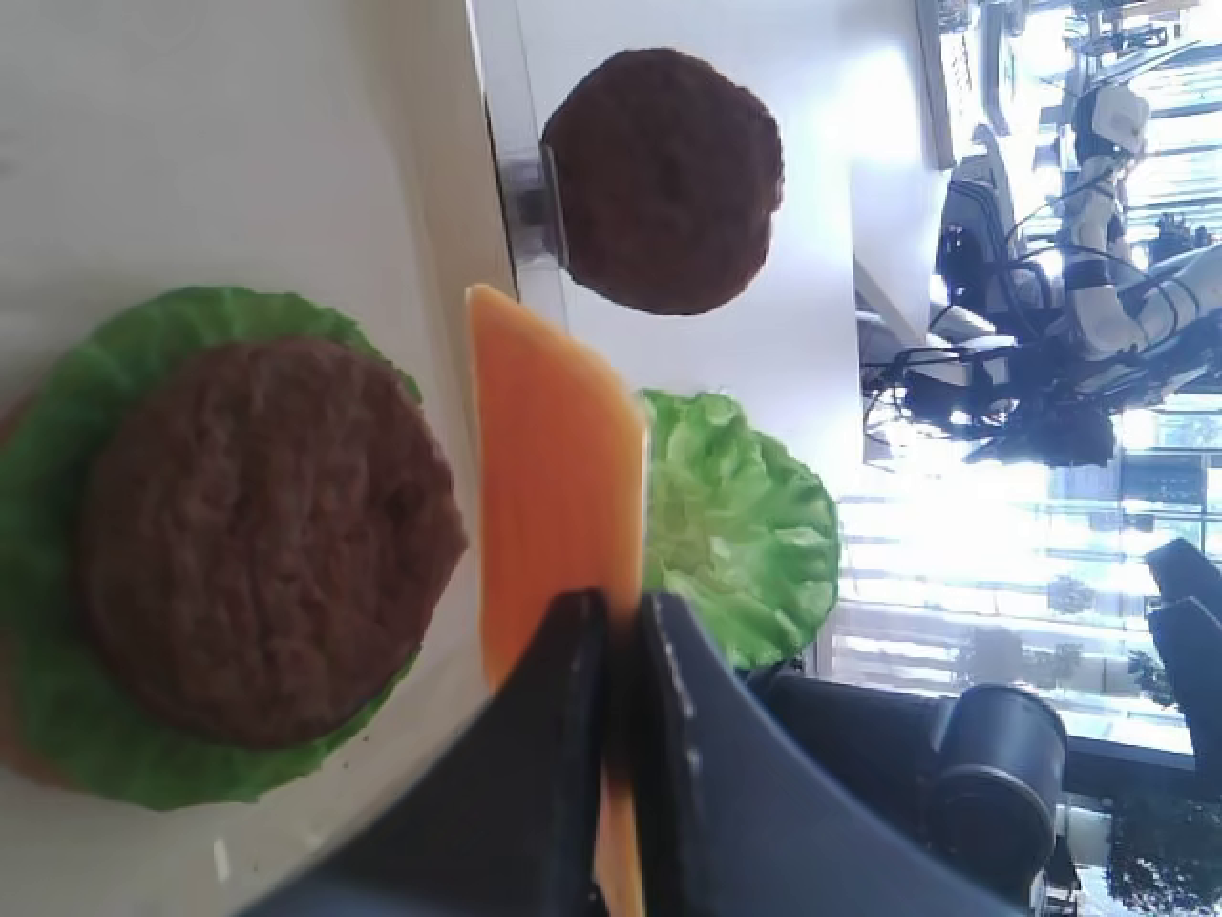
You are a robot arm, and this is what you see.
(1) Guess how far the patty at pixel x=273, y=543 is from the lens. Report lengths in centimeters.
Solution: 19.8 centimeters
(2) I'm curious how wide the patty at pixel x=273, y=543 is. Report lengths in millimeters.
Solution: 84 millimeters
